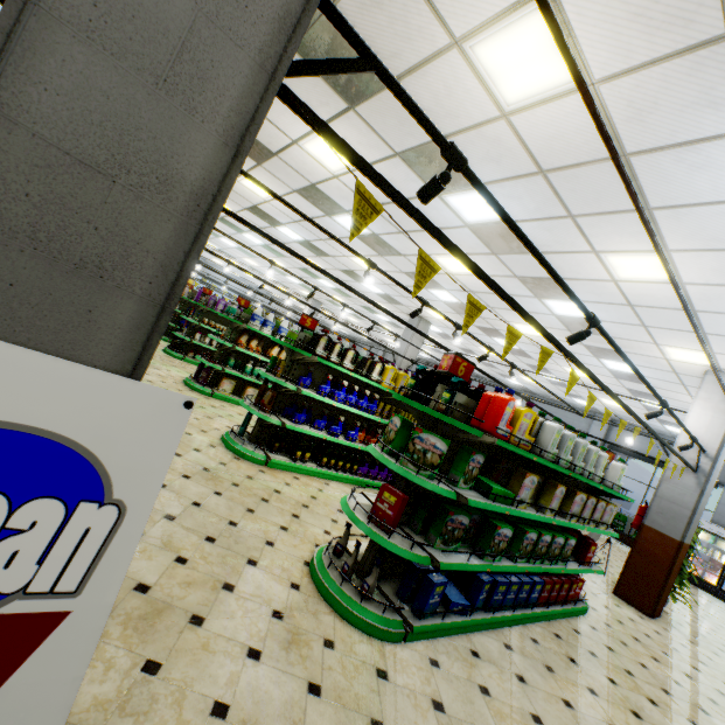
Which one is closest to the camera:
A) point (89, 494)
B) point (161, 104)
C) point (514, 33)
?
point (89, 494)

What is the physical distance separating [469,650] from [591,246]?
5.30 m

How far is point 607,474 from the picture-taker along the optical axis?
5.46m

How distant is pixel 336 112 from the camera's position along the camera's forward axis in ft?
16.5

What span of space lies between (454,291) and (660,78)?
7.01m

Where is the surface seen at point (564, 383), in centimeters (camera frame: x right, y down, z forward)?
(809, 84, 1487)

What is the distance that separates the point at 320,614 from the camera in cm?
308

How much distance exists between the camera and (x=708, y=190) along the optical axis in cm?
366

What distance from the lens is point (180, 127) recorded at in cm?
128

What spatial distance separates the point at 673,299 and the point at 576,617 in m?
5.03

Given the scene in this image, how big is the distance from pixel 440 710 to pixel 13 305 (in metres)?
3.44

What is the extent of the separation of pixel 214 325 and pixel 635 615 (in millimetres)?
13272

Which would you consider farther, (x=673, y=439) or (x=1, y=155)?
(x=673, y=439)

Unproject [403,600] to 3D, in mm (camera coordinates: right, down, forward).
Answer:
(385, 2240, 3492)

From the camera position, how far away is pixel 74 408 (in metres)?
0.93

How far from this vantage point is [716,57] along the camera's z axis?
262 cm

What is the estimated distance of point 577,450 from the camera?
4.41m

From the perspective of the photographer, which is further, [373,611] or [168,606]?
[373,611]

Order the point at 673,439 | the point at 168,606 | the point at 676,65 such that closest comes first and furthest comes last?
the point at 168,606
the point at 676,65
the point at 673,439

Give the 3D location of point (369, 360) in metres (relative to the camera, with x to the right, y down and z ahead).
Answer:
(0.13, -0.04, 6.91)

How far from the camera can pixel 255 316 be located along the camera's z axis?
9219 mm

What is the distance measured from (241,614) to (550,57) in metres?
5.03

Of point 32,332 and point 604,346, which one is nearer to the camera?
point 32,332
